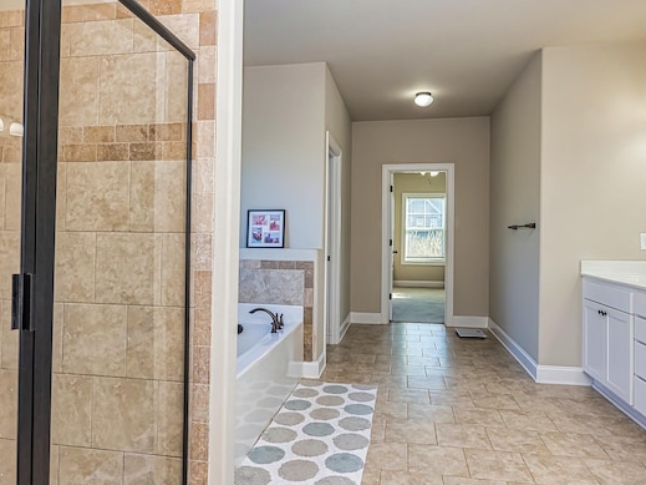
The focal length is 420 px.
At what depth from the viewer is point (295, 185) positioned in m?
3.69

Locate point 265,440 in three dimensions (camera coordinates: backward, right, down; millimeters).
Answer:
(-2329, -316, 1096)

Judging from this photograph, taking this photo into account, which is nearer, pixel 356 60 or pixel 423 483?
pixel 423 483

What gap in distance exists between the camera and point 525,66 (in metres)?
3.78

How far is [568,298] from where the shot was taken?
3258 millimetres

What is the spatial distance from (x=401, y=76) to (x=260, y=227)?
197cm

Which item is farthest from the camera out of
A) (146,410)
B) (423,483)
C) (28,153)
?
(423,483)

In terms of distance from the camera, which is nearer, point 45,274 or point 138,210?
point 45,274

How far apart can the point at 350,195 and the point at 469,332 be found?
88.8 inches

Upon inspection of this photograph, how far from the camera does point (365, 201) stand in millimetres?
5622

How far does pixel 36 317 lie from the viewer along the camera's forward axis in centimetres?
113

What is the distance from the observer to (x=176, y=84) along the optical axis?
1.64 metres

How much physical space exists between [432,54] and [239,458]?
3.30 m

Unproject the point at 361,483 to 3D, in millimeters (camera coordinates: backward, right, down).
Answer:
(-1909, 177, 1097)

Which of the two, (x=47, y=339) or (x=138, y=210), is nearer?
(x=47, y=339)

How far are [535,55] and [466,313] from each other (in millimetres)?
3117

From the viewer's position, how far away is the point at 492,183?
521 centimetres

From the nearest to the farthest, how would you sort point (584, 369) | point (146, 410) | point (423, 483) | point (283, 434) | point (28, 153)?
point (28, 153), point (146, 410), point (423, 483), point (283, 434), point (584, 369)

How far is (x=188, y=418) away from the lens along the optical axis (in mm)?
1636

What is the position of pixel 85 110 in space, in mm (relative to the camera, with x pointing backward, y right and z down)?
(-1436, -792, -439)

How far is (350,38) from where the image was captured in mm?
3270

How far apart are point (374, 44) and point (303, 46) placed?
56 centimetres

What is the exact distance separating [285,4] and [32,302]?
7.99 feet
